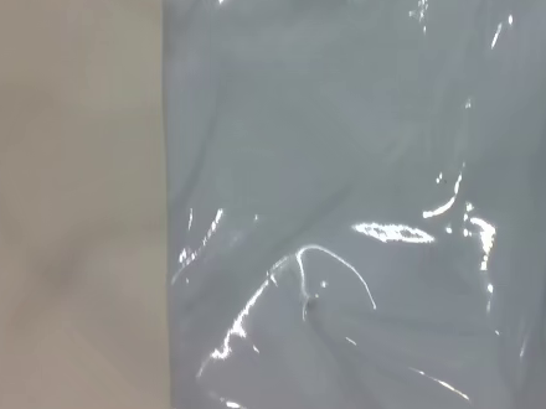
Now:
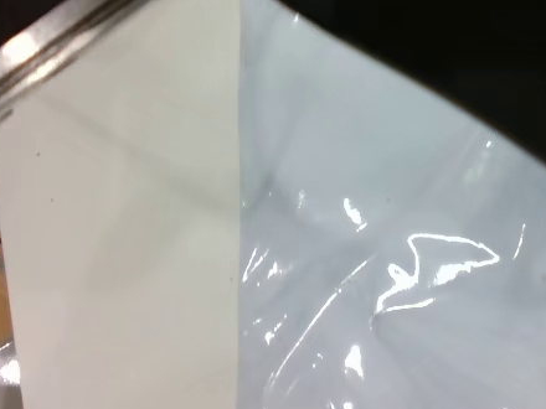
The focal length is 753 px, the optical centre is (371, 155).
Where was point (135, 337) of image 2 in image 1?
[53, 380]
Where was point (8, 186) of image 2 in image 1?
out of view
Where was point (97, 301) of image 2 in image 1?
[12, 348]
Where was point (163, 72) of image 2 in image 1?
[59, 105]
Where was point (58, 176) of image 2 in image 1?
out of view
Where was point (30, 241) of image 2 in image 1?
out of view
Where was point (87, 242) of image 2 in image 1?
out of view
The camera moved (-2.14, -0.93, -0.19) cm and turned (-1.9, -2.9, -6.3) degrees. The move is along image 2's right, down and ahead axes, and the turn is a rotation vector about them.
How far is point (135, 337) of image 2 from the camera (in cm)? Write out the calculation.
Match in image 1: (53, 380)
Lens distortion: small
Corrected for the turn = (53, 380) rotated by (1.9, 2.9, 6.3) degrees = (79, 316)
Parallax in x = 79 - 135 = -56 px
Pixels from centre = 79 - 371 = -292 px
Depth = (focal length × move right - pixels from centre × move ahead) / parallax = (753 × (-2.14) - (-292) × (-0.19)) / (-56) = (-1611.42 - 55.48) / (-56) = -1666.9 / (-56) = 29.8 cm
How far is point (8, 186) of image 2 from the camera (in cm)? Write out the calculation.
Match in image 1: out of view, so can't triangulate
Depth by eye ≈ 36.8 cm
